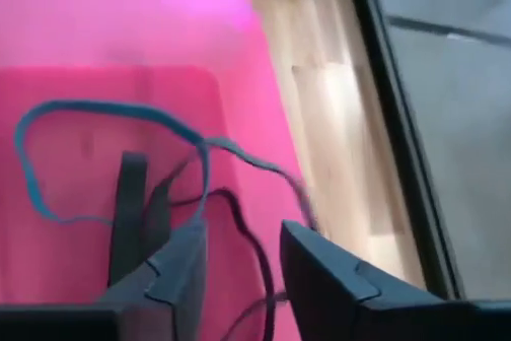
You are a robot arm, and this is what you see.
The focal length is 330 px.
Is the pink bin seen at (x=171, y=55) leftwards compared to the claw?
Yes.
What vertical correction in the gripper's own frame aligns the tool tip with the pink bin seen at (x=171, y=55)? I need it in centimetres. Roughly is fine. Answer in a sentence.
In the gripper frame, the vertical correction needed to align with the pink bin seen at (x=171, y=55) is 6cm up.
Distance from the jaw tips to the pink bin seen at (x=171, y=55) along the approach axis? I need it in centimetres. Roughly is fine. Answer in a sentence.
The approach depth from the fingertips to the pink bin seen at (x=171, y=55) is about 18cm.
